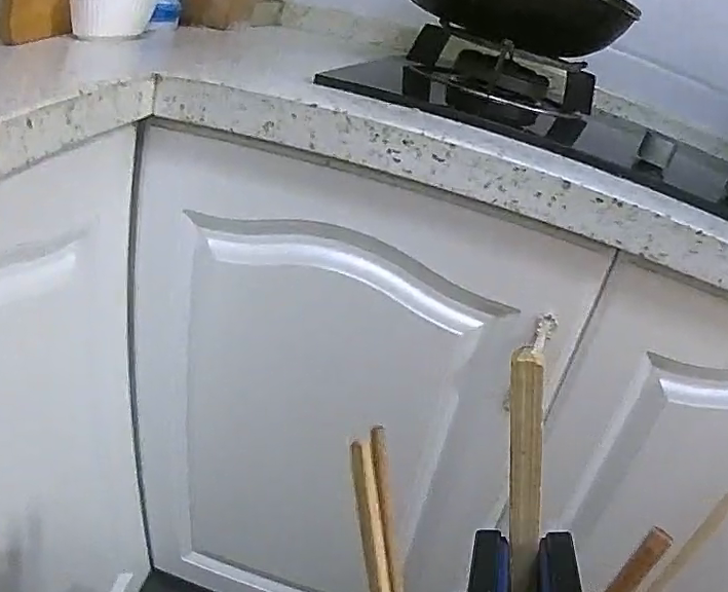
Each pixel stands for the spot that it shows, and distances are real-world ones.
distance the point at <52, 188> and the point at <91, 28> 28.5 cm.
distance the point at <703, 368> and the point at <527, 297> 17.9 cm.
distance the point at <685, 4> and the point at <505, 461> 78.4 cm.
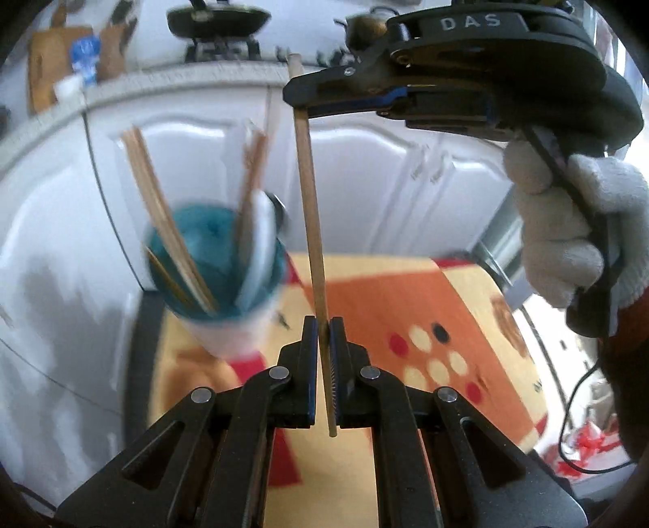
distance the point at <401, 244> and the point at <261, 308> 72.7 cm.
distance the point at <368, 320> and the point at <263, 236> 21.1 cm.
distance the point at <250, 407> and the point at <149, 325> 89.4 cm.
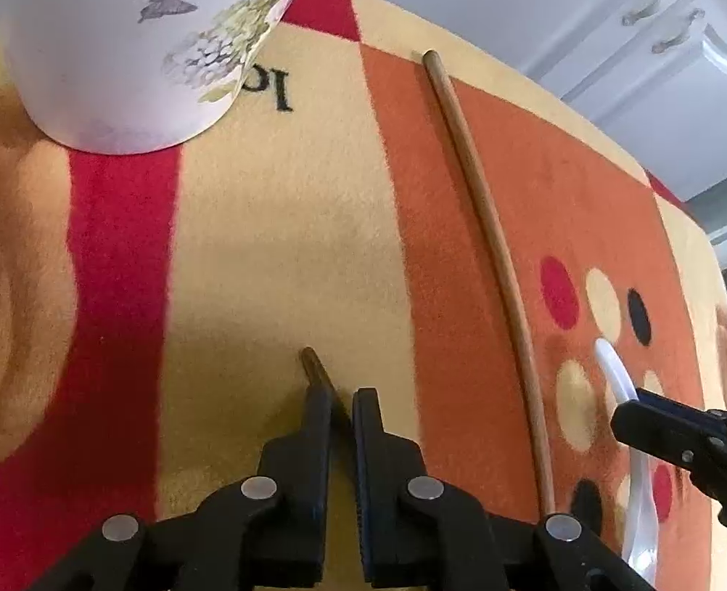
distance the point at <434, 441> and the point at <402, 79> 16.6 cm.
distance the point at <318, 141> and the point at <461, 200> 6.7 cm.
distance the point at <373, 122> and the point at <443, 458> 13.7 cm.
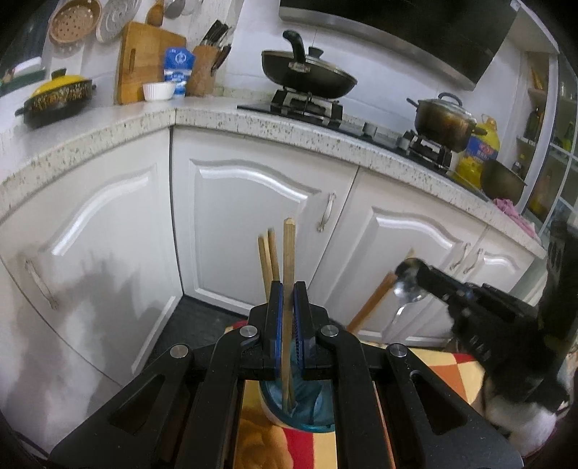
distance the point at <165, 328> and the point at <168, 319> 4.8 cm.
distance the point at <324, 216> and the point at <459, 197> 34.2 cm.
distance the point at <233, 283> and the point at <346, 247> 39.6 cm.
